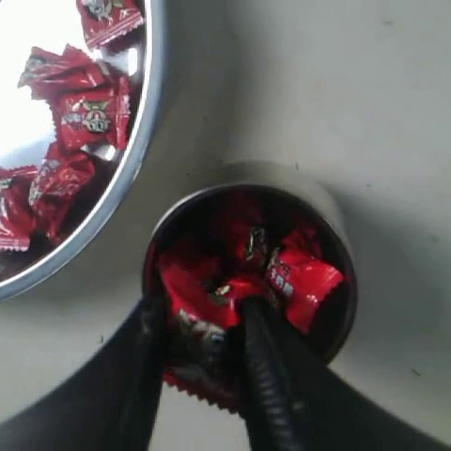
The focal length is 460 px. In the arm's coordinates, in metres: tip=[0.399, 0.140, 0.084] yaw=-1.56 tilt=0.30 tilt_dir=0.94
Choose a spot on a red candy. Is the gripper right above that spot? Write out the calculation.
Red candy: pixel (198, 370)
Going straight down, the gripper lands at: (205, 328)
Error right in the picture ≈ 0.002 m
Error up in the picture ≈ -0.003 m
Picture right, in the arm's axes = (cos(yaw), sin(yaw)) = (cos(-1.56), sin(-1.56)) = (0.011, -1.000)
Picture up, in the arm's axes = (-sin(yaw), cos(yaw)) = (1.000, 0.011)
Move = error right * picture right + error up * picture up = 0.002 * (0.011, -1.000) + (-0.003) * (1.000, 0.011) = (-0.003, -0.002) m
Target = tip + move = (0.399, 0.140) + (-0.003, -0.002) = (0.396, 0.138) m
Distance to move = sqrt((-0.003)^2 + (-0.002)^2) = 0.004 m
Lined up (within 0.02 m)? 0.004 < 0.02, so yes
